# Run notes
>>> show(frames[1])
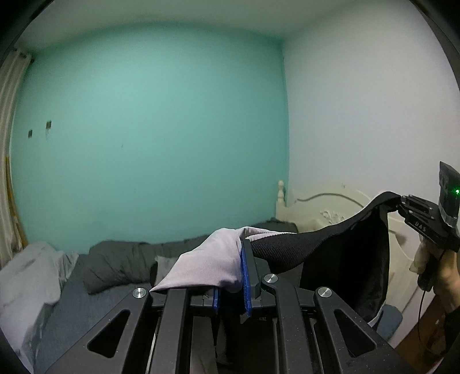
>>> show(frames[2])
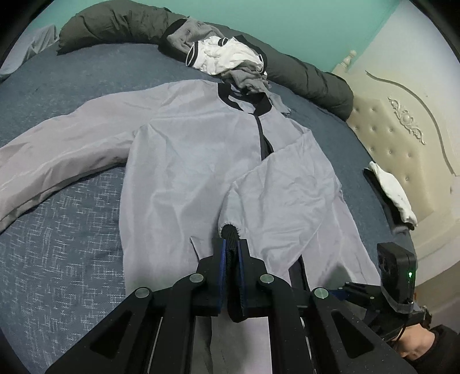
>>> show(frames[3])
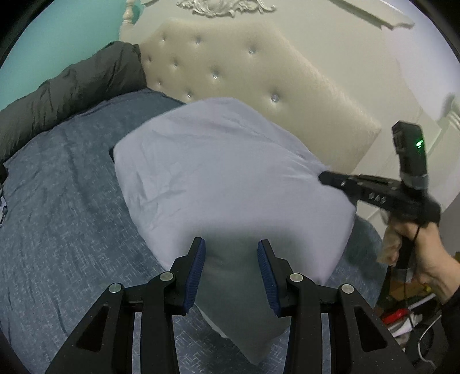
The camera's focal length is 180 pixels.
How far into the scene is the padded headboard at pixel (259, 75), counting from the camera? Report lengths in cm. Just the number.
36.0

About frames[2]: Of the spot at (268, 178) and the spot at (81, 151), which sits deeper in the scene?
spot at (268, 178)

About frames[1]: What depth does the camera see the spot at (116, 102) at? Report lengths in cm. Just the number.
102.5

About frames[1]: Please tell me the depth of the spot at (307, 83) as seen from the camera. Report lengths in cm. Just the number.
128.7

